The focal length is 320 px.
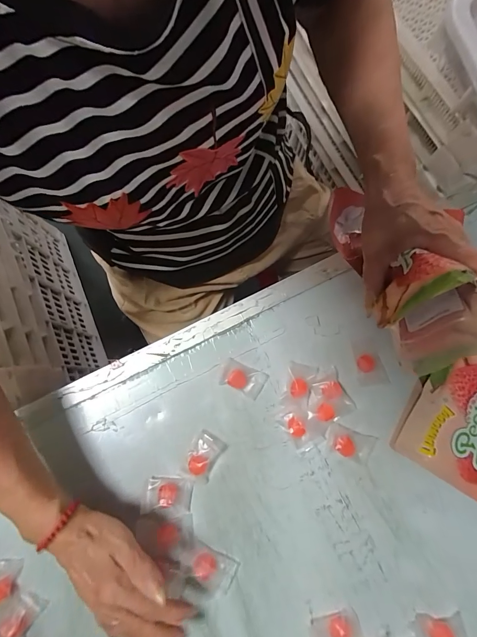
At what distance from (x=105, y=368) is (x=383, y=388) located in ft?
1.062

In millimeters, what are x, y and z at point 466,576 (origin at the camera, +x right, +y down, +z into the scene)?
(237, 267, 333)

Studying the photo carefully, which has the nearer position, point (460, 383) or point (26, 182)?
point (26, 182)

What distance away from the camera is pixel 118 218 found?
27.3 cm

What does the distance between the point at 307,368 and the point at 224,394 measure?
101 mm

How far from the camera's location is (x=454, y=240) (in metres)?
0.254

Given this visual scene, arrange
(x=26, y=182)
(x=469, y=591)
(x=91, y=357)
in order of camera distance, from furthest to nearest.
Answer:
(x=91, y=357), (x=469, y=591), (x=26, y=182)

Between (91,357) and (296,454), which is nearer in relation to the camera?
(296,454)

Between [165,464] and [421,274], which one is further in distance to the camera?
[165,464]

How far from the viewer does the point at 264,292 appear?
39.3 centimetres

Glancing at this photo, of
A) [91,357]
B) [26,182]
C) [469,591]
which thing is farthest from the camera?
[91,357]

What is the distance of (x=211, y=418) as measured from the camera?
1.191 feet

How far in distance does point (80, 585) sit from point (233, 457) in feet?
0.576

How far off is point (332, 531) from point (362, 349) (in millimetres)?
201

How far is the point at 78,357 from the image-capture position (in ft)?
2.897

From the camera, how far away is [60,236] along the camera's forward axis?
1131 mm

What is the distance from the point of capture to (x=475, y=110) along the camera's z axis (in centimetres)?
40.4

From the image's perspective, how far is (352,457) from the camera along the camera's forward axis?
0.354 meters

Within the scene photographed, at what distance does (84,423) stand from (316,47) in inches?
19.02

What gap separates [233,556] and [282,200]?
0.441m

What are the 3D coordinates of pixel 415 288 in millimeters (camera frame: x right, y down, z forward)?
(133, -23, 239)

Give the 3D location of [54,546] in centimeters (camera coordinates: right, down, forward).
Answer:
(-16.3, 20.2, 28.1)

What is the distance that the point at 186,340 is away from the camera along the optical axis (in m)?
0.379
